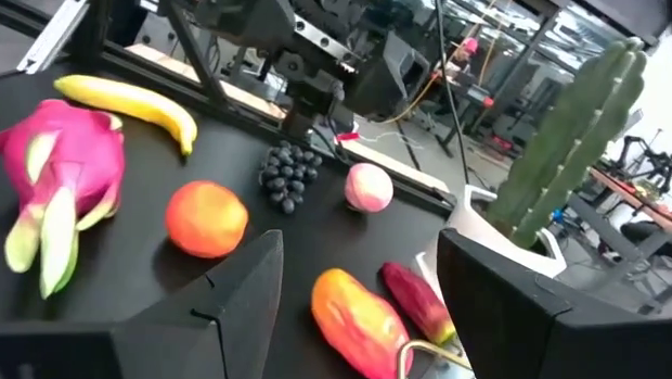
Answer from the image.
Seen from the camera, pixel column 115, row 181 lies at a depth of 30.8 cm.
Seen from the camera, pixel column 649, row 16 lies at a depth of 429.4 cm.
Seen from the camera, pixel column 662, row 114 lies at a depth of 426.2 cm.
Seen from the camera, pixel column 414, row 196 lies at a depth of 70.0 cm.
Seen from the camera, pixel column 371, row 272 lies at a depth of 45.8 cm.
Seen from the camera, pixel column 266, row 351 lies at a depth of 8.7 cm.
